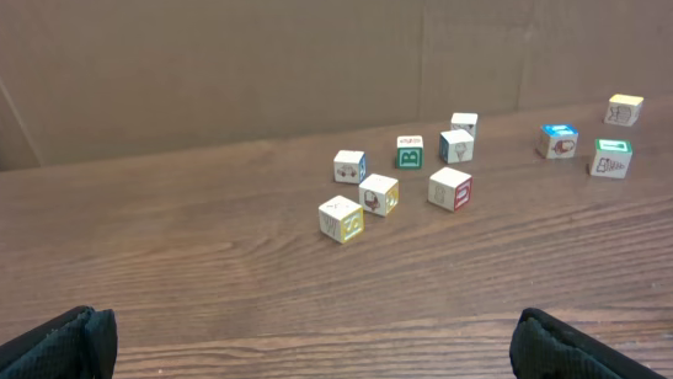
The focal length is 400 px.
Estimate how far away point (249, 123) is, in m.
0.631
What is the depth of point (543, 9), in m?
0.528
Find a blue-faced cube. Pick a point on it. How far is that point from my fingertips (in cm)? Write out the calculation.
Where the fingertips would meet: at (294, 331), depth ~ 9.5 cm
Blue-faced cube: at (557, 143), depth ~ 45.5 cm
Ahead = object depth - fingertip depth = 45.5 - 9.5 = 36.0 cm
Right of the fingertips ~ 29.9 cm
Down from the fingertips ~ -8.7 cm
Distance = sqrt(ahead**2 + right**2 + down**2) = sqrt(36.0**2 + 29.9**2 + (-8.7)**2) = 47.6 cm
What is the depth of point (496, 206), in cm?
40.2
